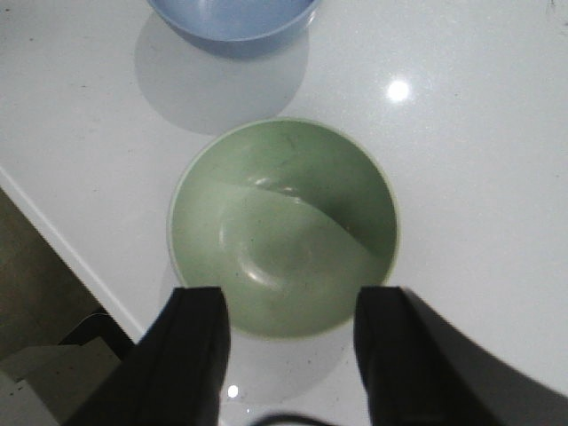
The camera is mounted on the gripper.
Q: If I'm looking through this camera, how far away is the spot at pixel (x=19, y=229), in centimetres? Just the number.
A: 115.1
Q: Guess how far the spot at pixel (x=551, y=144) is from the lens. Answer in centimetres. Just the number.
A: 32.2
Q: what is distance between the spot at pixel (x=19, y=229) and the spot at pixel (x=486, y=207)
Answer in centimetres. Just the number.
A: 118.0
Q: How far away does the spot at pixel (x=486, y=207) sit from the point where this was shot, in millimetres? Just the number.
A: 312
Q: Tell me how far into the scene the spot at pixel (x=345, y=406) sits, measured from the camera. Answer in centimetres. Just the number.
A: 28.3
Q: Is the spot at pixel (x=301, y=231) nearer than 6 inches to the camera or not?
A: no
